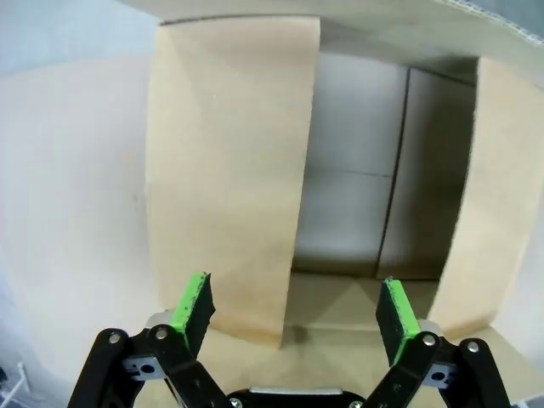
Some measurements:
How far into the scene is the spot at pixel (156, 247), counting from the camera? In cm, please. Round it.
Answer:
25 centimeters
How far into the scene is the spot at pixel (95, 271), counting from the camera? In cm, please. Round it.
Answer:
38 centimeters
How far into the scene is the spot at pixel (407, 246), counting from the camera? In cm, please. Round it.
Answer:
34 centimeters
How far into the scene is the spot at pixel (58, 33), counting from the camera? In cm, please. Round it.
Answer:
29 centimeters
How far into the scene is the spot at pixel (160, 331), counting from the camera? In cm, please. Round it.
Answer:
10 centimeters
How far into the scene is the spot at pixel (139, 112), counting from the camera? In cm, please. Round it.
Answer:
32 centimeters
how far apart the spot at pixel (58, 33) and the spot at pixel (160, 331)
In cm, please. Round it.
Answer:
41 centimeters
